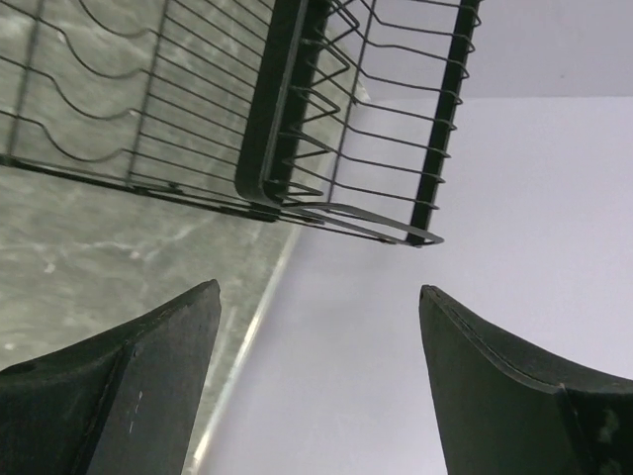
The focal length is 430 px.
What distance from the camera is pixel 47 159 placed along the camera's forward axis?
0.351 meters

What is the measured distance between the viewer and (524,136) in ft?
1.766

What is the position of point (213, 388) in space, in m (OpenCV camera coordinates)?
(-0.127, 0.186, 0.535)

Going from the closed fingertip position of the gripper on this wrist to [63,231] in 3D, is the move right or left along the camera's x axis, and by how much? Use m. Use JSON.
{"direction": "left", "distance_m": 0.214}

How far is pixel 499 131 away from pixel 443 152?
0.261 m

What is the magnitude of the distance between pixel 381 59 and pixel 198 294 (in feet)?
1.852

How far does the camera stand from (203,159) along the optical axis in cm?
46.4

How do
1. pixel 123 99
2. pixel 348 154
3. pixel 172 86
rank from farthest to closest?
pixel 348 154 → pixel 172 86 → pixel 123 99

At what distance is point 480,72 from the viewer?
552mm

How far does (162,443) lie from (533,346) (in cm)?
8.7

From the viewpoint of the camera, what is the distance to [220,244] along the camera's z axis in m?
0.504

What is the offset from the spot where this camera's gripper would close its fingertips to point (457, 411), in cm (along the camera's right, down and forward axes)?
(3.2, 2.2, -5.3)

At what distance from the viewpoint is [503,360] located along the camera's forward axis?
0.078 meters

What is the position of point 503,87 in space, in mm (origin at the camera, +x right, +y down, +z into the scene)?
(250, -200, 559)

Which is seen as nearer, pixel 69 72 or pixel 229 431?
pixel 69 72

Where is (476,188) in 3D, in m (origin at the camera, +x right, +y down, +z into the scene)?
(0.206, -0.063, 0.543)

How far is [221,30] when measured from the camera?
441mm

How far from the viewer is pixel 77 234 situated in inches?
14.87

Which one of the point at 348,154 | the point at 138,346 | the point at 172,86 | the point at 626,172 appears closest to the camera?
the point at 138,346

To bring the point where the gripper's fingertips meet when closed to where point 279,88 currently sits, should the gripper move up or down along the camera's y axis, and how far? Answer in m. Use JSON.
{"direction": "up", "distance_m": 0.086}

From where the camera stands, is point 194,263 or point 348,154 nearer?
point 194,263

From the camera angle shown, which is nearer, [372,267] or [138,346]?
[138,346]

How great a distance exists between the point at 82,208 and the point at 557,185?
501mm

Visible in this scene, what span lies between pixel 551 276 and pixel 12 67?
1.728ft

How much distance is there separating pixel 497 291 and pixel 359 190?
0.248m

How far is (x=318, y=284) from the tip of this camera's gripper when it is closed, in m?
0.461

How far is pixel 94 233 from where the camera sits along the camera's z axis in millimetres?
390
